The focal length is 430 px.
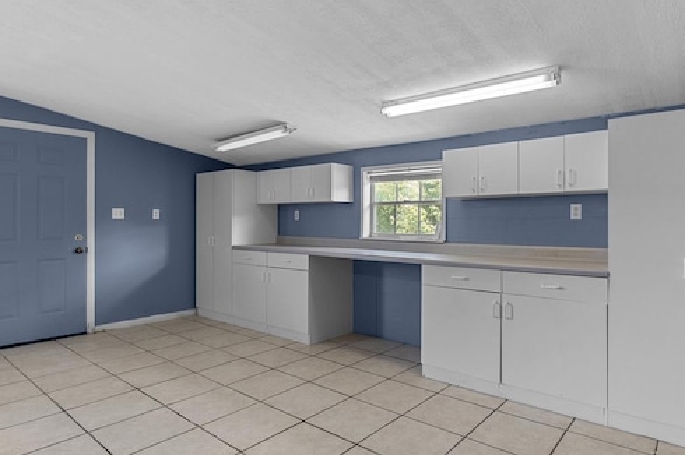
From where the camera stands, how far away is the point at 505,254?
375 cm

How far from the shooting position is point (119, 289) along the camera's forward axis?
18.1 feet

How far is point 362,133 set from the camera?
172 inches

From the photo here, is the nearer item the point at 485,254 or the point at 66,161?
the point at 485,254

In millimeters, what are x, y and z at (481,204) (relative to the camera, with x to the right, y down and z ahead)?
(1300, -215, 3922)

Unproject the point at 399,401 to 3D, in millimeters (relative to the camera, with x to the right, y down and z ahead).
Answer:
(414, 1241, 3103)

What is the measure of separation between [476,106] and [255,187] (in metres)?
3.29

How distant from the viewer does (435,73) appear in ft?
9.39

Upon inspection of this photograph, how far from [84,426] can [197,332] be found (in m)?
2.30

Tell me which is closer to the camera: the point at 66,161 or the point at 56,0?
the point at 56,0

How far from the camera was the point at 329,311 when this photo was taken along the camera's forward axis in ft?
15.7

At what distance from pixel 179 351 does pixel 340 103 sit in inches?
114

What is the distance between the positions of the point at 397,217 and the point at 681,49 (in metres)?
2.99

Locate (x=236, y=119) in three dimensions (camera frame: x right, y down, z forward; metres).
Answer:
(-1.04, -1.09, 4.43)

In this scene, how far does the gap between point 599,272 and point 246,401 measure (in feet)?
8.36

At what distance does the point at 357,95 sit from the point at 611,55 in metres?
1.79

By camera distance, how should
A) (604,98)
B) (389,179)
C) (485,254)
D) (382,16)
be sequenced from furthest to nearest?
(389,179) > (485,254) > (604,98) > (382,16)

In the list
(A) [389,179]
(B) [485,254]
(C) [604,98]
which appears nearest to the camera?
(C) [604,98]

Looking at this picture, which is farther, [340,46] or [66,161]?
[66,161]

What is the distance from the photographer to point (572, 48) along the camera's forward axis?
233 centimetres

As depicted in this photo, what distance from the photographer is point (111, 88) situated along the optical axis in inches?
160

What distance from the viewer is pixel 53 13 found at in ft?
9.33

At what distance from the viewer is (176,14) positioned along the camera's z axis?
2.62 meters
